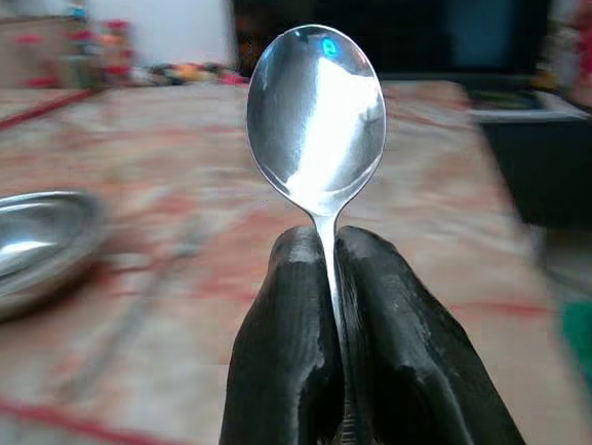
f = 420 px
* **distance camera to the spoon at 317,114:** 11.7 cm
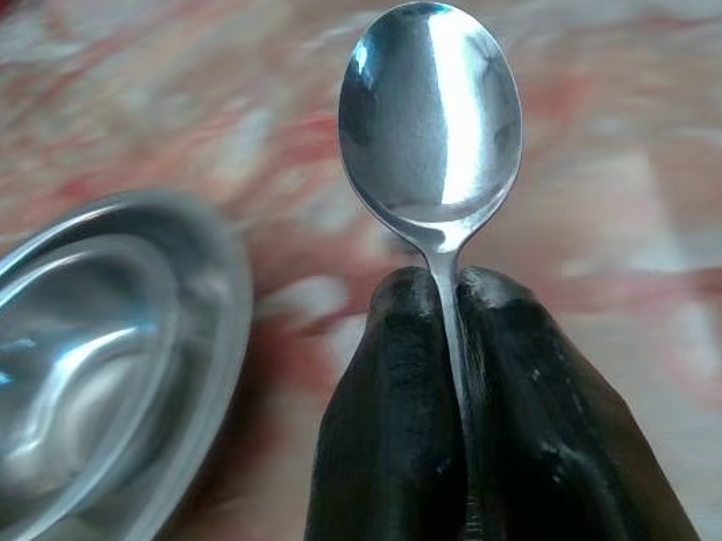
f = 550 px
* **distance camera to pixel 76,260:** 22.0 cm
